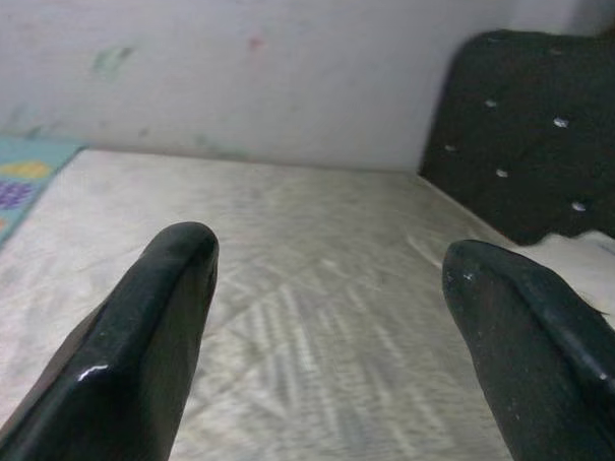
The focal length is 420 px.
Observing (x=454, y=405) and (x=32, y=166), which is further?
(x=32, y=166)

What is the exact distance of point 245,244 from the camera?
2.925 feet

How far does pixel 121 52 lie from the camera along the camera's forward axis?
1174mm

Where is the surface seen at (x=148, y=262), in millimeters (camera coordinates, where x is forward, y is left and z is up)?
(79, 30, -6)

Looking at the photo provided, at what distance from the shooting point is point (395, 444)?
51.5 centimetres

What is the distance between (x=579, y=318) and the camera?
0.065 m

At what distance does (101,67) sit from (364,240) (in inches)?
35.53

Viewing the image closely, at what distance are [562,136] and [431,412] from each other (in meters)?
0.801

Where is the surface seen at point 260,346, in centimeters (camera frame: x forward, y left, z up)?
(62.5, 7.1, -17.6)

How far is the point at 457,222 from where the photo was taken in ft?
3.993

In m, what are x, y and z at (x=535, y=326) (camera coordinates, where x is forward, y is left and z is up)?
(0.067, -0.037, -0.016)

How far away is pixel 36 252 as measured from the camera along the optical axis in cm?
74.2

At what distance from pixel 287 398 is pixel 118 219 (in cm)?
57.3

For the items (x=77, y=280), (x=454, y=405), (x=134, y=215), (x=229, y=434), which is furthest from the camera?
(x=134, y=215)

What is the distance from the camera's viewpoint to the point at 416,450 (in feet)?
1.677

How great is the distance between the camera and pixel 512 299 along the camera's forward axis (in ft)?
0.242

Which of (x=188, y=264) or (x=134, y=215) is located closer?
(x=188, y=264)

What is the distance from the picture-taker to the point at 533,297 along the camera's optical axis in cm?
7.1

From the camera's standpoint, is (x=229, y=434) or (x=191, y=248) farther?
(x=229, y=434)

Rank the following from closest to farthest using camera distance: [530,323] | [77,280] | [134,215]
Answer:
[530,323]
[77,280]
[134,215]

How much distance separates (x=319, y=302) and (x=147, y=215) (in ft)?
1.486

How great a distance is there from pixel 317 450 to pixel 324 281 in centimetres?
36.4

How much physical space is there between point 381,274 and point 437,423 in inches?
14.34
